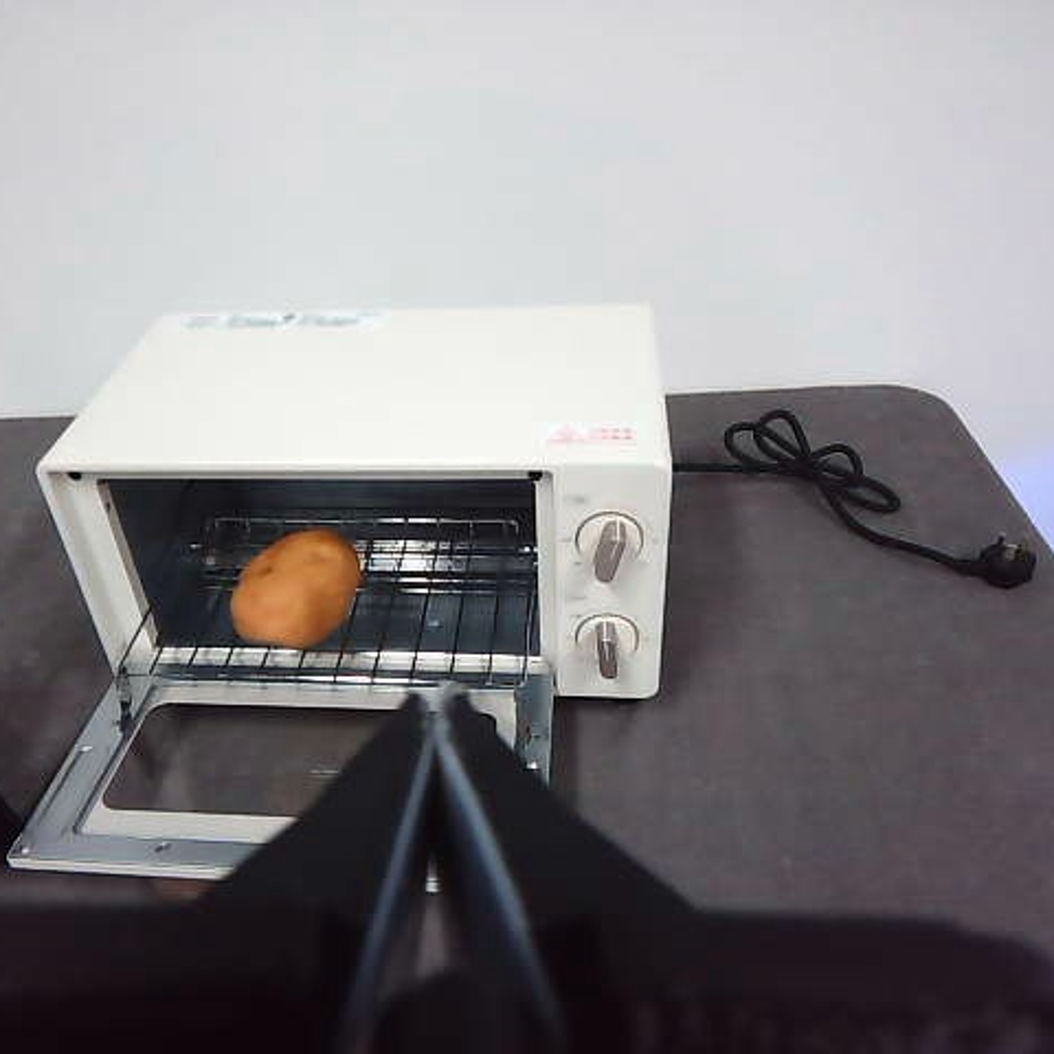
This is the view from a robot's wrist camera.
Tell me how wide the orange-brown potato located at (290,598) is.
Options: 3.3 cm | 6.6 cm | 2.3 cm | 4.7 cm
6.6 cm
Checking: how far is the oven located at (481,449) from my camera right now?
Options: 54.8 cm | 95.9 cm | 17.9 cm | 31.3 cm
54.8 cm
What's the camera's distance to the orange-brown potato located at (290,598)?
Options: 139.6 cm | 89.9 cm | 57.9 cm | 216.7 cm
57.9 cm
